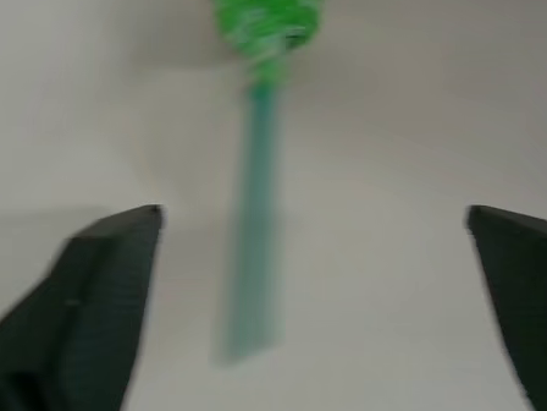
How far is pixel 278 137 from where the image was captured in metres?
0.121

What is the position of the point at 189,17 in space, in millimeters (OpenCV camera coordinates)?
(-21, -46, 116)

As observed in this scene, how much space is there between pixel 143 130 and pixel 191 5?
33 mm

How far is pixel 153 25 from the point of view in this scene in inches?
4.52

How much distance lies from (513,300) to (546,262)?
0.013 meters

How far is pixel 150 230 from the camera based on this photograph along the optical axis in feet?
0.308

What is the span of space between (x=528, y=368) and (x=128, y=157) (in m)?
0.093

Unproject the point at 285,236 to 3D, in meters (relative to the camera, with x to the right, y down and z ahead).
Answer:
(0.003, 0.008, 0.121)

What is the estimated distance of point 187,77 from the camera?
11.7 cm

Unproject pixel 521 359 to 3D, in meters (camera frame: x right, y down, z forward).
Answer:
(0.042, 0.026, 0.081)

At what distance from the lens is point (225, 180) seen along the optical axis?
119mm

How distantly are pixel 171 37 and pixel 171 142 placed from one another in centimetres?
2.6

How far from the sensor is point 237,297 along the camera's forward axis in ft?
0.386

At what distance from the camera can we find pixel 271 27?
0.115 meters

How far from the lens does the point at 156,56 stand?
0.116 m

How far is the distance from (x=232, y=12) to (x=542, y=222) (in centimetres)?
8.2

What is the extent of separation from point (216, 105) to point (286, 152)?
21 mm

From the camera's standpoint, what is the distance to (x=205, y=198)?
11.8 cm
